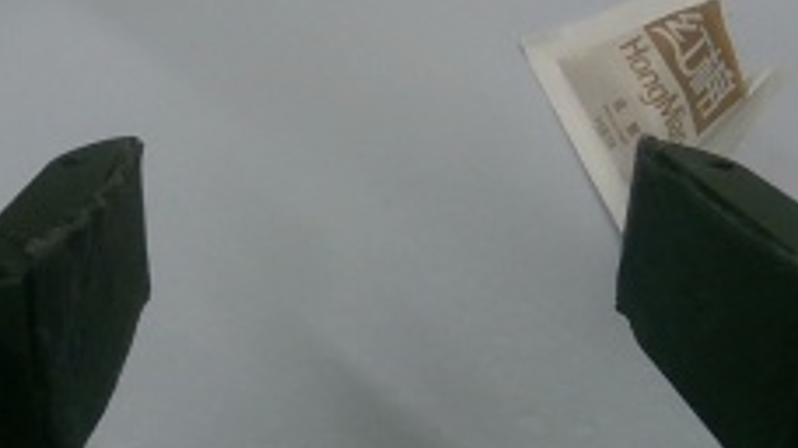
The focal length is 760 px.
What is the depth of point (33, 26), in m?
0.20
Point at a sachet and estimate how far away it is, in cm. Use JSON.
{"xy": [659, 71], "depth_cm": 18.4}
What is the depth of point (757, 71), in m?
0.21
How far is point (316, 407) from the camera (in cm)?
14.7
